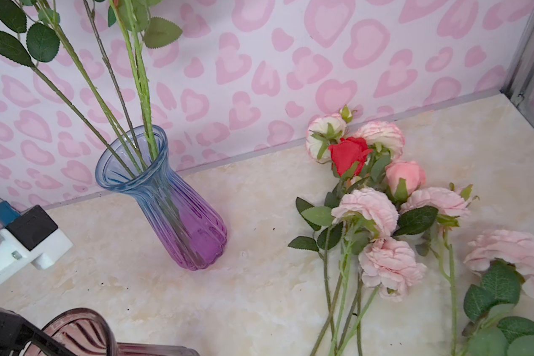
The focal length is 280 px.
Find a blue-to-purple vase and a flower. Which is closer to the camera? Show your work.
Blue-to-purple vase: at (189, 226), depth ≈ 41.9 cm
Flower: at (389, 265), depth ≈ 34.2 cm
Comparison: 34.2 < 41.9
Closer: flower
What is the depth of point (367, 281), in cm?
36.2
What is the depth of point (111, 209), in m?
0.666
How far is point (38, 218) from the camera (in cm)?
24.0
